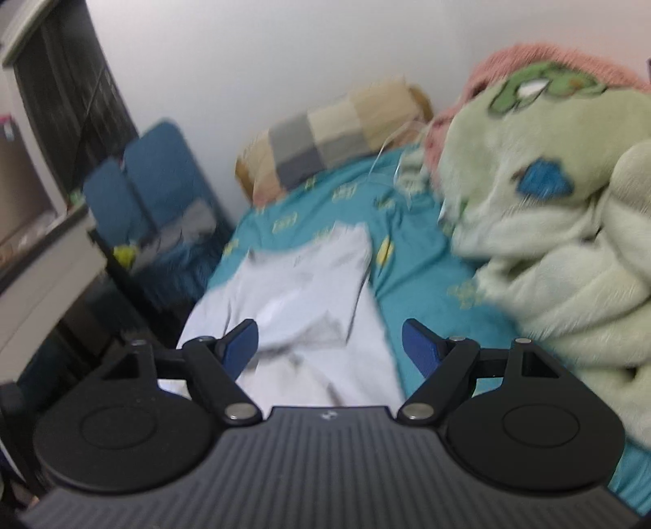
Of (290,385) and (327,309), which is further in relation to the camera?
(327,309)

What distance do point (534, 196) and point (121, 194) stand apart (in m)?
1.61

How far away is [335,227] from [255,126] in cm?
85.4

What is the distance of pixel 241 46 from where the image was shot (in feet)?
3.39

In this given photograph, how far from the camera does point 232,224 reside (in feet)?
4.76

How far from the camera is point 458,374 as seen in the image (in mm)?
69

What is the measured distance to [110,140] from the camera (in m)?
1.30

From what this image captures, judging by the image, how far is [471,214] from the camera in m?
0.34

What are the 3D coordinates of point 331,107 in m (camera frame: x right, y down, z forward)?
(0.001, -0.544, 1.040)

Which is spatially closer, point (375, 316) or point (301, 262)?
point (375, 316)

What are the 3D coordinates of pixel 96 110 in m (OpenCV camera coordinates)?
(-1.332, -0.811, 1.182)

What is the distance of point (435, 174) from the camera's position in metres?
0.55

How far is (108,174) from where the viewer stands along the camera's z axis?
1.20 meters

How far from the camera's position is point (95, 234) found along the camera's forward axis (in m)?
0.72

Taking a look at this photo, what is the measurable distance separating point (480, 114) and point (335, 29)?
1.02 m

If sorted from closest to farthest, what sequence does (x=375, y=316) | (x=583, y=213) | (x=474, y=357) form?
(x=474, y=357) < (x=583, y=213) < (x=375, y=316)

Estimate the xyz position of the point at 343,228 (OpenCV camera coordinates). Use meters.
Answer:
(0.024, -0.049, 0.612)

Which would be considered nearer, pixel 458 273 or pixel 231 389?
pixel 231 389

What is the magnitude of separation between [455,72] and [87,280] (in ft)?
5.20

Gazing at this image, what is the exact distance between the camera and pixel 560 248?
0.649ft

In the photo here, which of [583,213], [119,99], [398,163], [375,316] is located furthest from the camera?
[119,99]

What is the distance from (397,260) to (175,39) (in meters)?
1.37

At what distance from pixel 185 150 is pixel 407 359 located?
1351 mm
